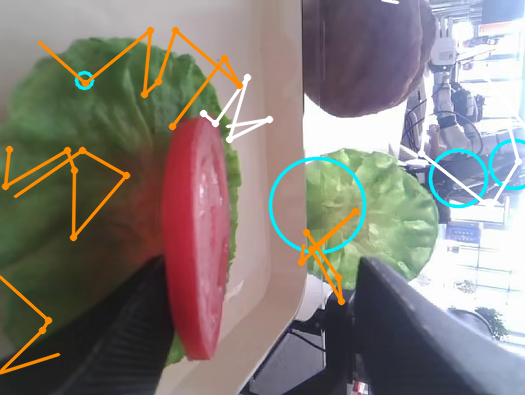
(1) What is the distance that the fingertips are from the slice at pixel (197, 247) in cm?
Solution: 3.0
